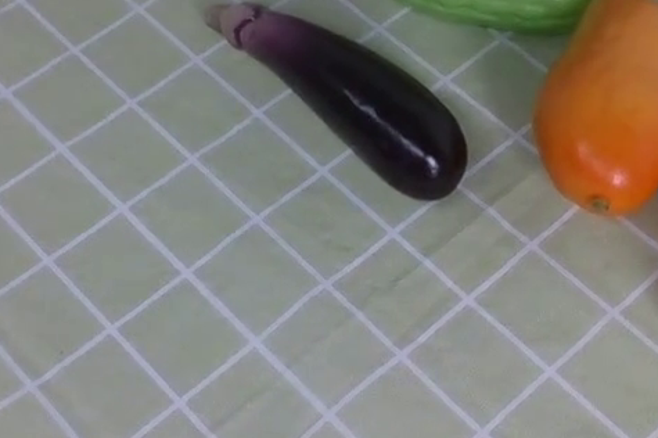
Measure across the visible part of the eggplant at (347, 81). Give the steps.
Physical span ≈ 3.8 cm
Edge pixels: (318, 115), (373, 53)
Apparent span = √((373 − 318)² + (115 − 53)²) = 83 px
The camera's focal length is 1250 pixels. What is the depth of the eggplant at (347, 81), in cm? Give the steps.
Distance = focal length × physical span ÷ apparent span = 1250 × 3.8 ÷ 83 = 57.2 cm
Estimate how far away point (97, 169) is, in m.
0.588
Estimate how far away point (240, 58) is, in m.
0.626
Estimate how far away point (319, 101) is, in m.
0.575
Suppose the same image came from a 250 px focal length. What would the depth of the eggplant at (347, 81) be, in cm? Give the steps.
Distance = focal length × physical span ÷ apparent span = 250 × 3.8 ÷ 83 = 11.4 cm
